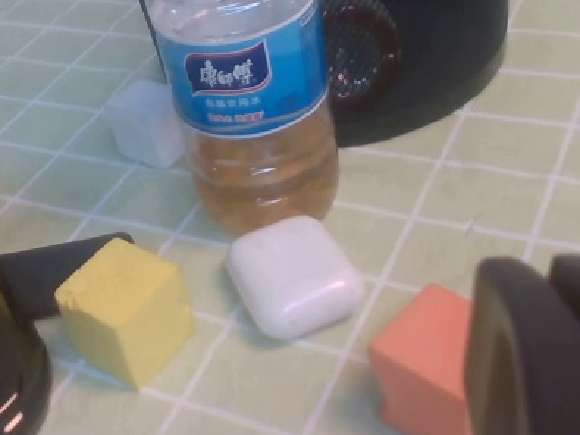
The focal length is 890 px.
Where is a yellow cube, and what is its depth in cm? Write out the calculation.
Pixel: (124, 306)
Edge pixels: (86, 264), (172, 356)
Size in pixels = sqrt((172 - 86)^2 + (356 - 264)^2) = 126 px
Actual size ≈ 5.6 cm
Distance = focal length * actual size / size in pixels = 890 * 5.6 / 126 = 39.6 cm
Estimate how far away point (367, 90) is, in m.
0.503
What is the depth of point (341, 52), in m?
0.507
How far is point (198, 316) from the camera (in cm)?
41.6
